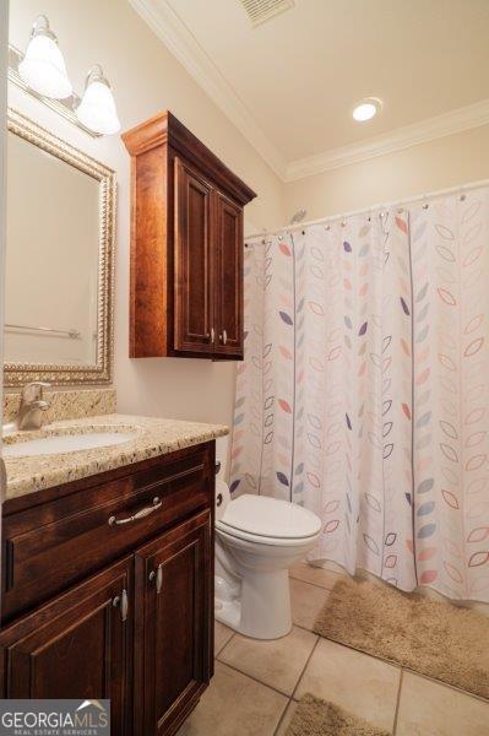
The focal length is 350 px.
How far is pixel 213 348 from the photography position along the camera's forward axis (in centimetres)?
159

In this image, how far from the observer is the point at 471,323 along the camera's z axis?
62.1 inches

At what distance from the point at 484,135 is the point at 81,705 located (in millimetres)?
3065

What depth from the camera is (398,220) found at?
1714 mm

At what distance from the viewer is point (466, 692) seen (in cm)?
118

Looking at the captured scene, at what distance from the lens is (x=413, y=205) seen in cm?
170

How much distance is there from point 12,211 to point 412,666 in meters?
2.06

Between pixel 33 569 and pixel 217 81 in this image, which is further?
pixel 217 81

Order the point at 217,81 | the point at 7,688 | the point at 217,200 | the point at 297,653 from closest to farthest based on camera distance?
the point at 7,688 < the point at 297,653 < the point at 217,200 < the point at 217,81

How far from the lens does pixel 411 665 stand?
128cm

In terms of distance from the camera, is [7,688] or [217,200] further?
[217,200]

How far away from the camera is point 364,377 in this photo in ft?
5.87

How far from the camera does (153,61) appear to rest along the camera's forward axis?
1.60 meters

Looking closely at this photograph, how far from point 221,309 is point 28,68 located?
3.34 ft

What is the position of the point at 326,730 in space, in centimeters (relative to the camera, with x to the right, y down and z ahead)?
(24, 108, 104)

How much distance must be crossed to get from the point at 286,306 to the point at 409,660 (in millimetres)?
1632

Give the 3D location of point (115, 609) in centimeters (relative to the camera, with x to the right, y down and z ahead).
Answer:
(-28, 52, 76)

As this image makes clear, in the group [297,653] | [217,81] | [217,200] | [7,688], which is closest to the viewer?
[7,688]

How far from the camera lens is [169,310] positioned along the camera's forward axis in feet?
4.50

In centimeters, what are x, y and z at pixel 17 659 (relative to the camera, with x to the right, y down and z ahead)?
(-38, 49, 59)

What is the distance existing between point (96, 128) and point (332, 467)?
5.91 feet

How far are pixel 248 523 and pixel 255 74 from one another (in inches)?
88.6

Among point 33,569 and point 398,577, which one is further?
point 398,577
